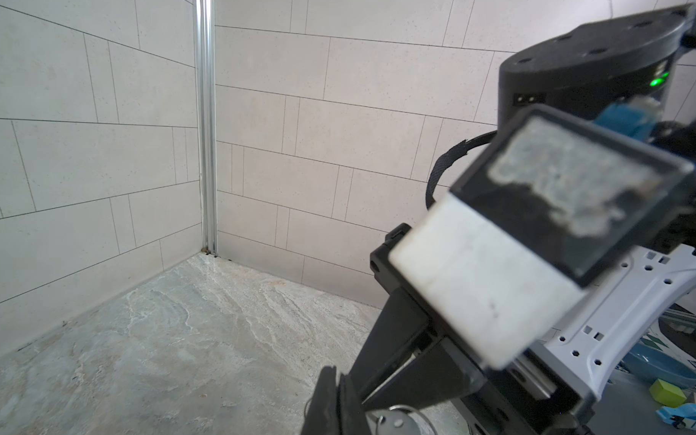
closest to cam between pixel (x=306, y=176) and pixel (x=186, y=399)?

Pixel (x=186, y=399).

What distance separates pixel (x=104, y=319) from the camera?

About 44.5 cm.

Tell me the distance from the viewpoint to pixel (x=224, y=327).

About 48.8 cm.

